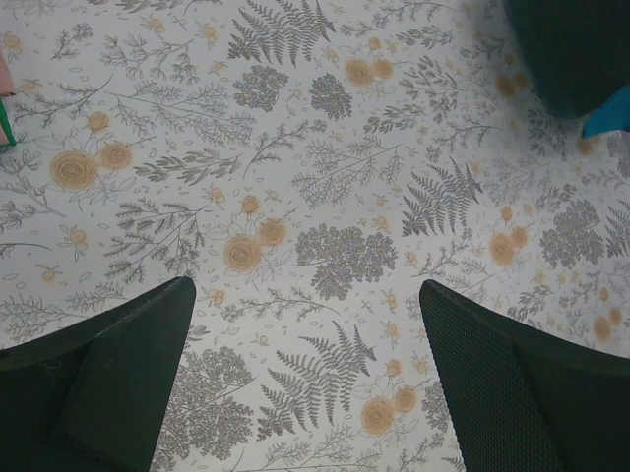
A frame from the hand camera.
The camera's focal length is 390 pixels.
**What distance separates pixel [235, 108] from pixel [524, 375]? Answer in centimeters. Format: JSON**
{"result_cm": 42.1}

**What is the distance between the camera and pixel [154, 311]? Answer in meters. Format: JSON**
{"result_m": 0.114}

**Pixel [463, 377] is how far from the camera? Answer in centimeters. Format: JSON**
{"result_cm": 10.7}

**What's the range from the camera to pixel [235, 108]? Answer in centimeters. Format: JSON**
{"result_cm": 43.9}

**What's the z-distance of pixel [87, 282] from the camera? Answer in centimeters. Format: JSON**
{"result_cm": 35.7}

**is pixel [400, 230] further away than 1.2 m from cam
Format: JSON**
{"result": false}

